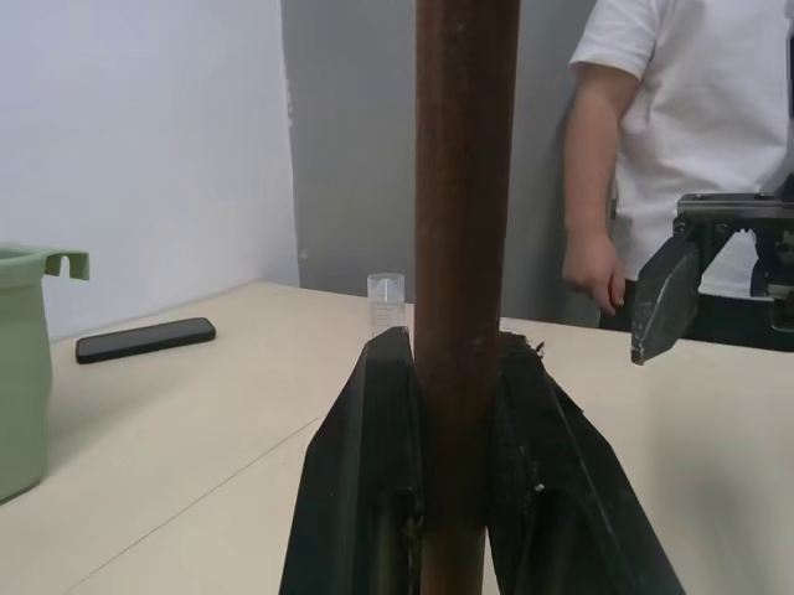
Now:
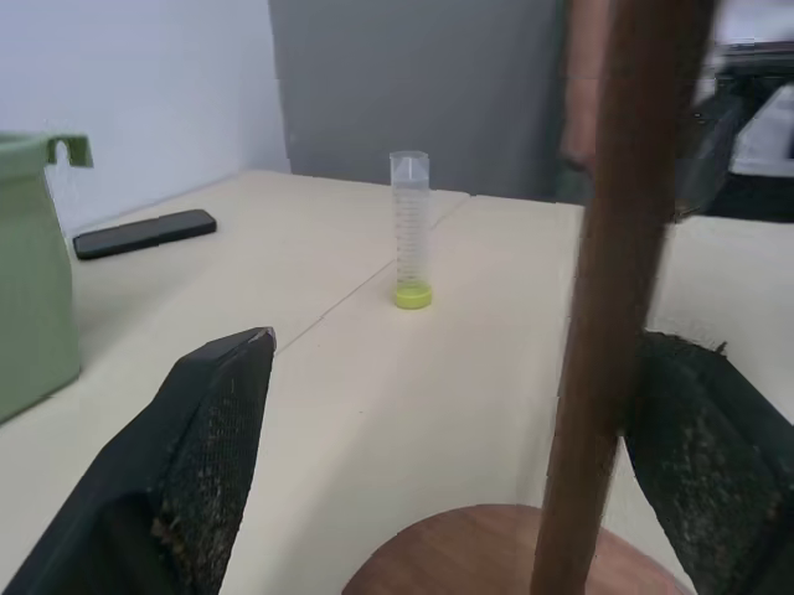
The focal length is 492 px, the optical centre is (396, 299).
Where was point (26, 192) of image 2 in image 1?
[20, 301]
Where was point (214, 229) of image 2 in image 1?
[212, 337]
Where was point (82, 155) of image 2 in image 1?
[80, 269]
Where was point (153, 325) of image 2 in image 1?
[129, 432]
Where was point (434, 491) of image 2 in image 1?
out of view
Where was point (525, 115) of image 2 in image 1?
[525, 239]
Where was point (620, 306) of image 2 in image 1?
on the gripper
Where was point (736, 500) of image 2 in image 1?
on the gripper
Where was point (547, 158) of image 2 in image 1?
[548, 279]
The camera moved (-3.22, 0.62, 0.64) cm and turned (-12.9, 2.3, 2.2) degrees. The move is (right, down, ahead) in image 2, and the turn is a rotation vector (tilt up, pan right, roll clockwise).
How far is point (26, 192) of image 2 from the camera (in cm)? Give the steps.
Match in image 1: (20, 301)
Lens distortion: small
With the camera's turn undone = (20, 301) rotated by (12.9, -2.3, -2.2) degrees = (-23, 203)
Parallax in x = -23 - 26 = -49 px
Pixels from centre = -23 - 396 = -419 px
Depth = (focal length * move right - pixels from centre * move ahead) / parallax = (492 * (-3.22) - (-419) * 0.64) / (-49) = (-1584.24 - (-268.16)) / (-49) = -1316.08 / (-49) = 26.9 cm
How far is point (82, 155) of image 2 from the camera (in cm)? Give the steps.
Match in image 1: (80, 269)
Lens distortion: small
With the camera's turn undone = (80, 269) rotated by (12.9, -2.3, -2.2) degrees = (35, 165)
Parallax in x = 35 - 82 = -47 px
Pixels from centre = 35 - 396 = -361 px
Depth = (focal length * move right - pixels from centre * move ahead) / parallax = (492 * (-3.22) - (-361) * 0.64) / (-47) = (-1584.24 - (-231.04)) / (-47) = -1353.2 / (-47) = 28.8 cm
